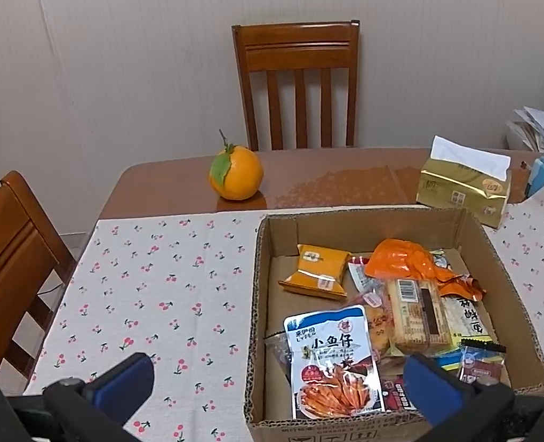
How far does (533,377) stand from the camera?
26.9cm

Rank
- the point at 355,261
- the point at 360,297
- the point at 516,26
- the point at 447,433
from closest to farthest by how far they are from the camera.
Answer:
the point at 447,433 → the point at 360,297 → the point at 355,261 → the point at 516,26

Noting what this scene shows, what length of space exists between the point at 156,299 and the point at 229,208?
0.19 metres

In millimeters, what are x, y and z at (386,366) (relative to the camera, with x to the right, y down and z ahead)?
(102, 127, 325)

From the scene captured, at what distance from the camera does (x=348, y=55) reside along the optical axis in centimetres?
113.3

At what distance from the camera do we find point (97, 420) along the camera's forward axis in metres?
0.07

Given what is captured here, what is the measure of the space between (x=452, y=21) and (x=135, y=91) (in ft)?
3.57

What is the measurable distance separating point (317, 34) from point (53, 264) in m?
0.96

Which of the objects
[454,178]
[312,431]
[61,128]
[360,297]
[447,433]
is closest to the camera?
[447,433]

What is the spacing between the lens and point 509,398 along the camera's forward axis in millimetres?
76

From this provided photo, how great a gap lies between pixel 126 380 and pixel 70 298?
414 millimetres

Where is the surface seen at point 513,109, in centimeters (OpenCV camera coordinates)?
(90.3, -44.8, 126.0)

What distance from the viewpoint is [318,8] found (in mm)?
1102

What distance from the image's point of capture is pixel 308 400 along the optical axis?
30.5 centimetres

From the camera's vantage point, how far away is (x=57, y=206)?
157.5cm

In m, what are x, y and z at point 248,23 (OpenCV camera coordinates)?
(-0.076, -0.623, 1.139)

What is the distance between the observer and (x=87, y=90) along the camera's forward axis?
4.133 ft

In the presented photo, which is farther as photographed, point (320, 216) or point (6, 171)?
point (6, 171)

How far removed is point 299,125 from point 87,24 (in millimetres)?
801

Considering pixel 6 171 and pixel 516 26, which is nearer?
pixel 516 26

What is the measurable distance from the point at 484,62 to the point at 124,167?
138.0cm

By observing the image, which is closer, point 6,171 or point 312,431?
point 312,431

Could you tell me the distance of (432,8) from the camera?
1074mm
